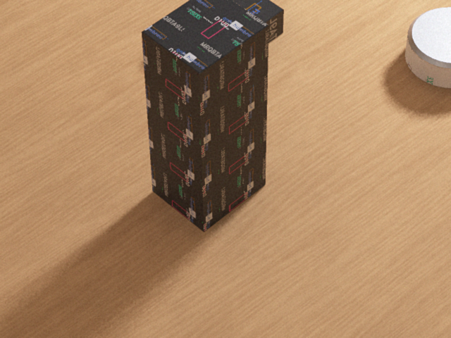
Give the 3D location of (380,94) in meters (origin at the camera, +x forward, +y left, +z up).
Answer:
(1.397, -0.149, 0.072)

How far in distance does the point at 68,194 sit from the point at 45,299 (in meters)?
0.117

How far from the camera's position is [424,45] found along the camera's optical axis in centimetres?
139.0

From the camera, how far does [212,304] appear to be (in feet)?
4.054

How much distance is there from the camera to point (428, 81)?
1397 millimetres

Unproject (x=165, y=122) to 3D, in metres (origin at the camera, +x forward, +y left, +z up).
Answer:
(1.223, 0.051, 0.039)

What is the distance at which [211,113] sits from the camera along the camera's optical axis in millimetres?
1182

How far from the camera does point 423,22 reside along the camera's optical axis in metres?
1.411

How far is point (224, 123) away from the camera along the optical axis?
120.6 cm

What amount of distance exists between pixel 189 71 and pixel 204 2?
0.075 metres

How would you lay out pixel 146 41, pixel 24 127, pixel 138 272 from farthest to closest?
pixel 24 127
pixel 138 272
pixel 146 41

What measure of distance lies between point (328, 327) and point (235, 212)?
0.484ft

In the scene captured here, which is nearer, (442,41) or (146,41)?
(146,41)

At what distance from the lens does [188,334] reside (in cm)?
121.5

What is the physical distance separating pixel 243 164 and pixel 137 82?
190mm

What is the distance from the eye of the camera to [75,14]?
4.831 ft

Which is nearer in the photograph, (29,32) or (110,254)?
(110,254)
